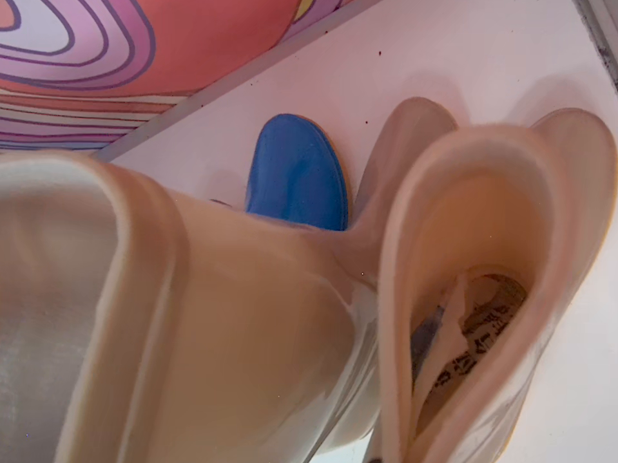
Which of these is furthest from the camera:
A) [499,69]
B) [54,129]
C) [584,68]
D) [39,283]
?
[54,129]

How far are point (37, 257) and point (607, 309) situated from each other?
313mm

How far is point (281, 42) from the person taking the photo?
0.462 metres

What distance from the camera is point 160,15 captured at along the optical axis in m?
0.419

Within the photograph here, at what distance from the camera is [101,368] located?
4.08 inches

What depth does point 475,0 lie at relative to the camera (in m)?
0.344

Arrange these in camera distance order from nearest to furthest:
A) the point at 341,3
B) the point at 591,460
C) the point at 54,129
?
the point at 591,460 < the point at 341,3 < the point at 54,129

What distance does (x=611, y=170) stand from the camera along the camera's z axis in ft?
0.888

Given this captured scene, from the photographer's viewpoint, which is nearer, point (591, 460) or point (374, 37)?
point (591, 460)

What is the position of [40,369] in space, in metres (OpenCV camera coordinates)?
(-0.071, 0.035, 0.137)

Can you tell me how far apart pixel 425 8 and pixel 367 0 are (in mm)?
63

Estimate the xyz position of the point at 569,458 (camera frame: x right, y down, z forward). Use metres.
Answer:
(0.181, 0.149, 0.270)

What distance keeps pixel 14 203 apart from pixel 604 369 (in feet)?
1.061

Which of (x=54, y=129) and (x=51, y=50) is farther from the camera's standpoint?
(x=54, y=129)

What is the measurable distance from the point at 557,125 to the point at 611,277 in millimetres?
111

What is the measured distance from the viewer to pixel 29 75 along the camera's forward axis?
0.465 meters

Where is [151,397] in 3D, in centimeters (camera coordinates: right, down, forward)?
(-3.6, 3.8, 11.5)

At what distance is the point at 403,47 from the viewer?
1.224ft

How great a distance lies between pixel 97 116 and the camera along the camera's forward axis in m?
0.529

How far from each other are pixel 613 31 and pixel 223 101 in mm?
366

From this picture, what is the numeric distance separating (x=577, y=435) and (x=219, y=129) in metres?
0.407

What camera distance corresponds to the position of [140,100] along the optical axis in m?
0.515

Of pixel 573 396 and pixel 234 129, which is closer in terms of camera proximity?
pixel 573 396
